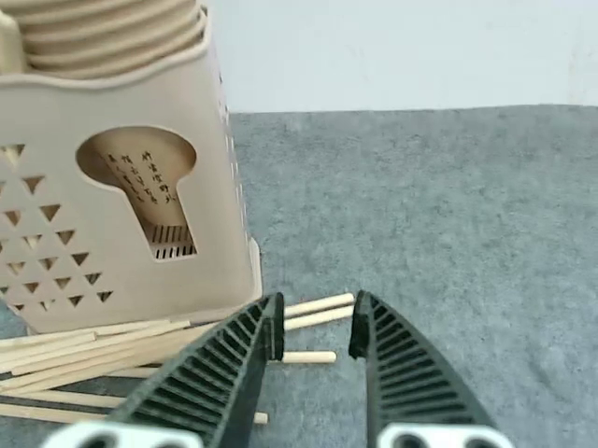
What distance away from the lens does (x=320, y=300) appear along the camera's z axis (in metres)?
0.263

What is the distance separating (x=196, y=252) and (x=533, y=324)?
0.638 feet

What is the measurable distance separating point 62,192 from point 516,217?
29.1cm

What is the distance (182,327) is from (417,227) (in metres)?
0.176

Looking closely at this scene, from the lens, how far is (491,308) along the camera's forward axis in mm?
253

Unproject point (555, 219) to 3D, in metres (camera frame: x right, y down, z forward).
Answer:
(0.179, -0.003, 0.309)

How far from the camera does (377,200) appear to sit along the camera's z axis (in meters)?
0.338

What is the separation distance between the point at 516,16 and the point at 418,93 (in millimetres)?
108

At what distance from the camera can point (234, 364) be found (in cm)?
10.1

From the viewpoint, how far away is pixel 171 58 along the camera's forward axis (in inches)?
6.17

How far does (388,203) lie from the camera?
0.333m

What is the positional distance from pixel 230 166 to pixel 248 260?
66mm

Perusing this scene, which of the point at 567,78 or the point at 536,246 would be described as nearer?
the point at 536,246

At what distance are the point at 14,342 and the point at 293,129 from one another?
29.6cm

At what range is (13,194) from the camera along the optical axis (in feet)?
0.597

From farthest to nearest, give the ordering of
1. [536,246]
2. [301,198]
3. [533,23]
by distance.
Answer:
[533,23], [301,198], [536,246]

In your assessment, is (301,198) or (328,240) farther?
(301,198)

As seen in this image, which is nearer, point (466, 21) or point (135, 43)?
point (135, 43)

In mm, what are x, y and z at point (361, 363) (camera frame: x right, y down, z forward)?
(28, 76, 230)

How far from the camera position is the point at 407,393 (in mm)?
86

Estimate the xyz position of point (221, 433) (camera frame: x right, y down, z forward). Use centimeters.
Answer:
(-1.7, 4.0, 8.0)

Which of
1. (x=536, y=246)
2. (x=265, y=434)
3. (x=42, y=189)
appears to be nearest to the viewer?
(x=42, y=189)

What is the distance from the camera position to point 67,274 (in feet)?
0.719
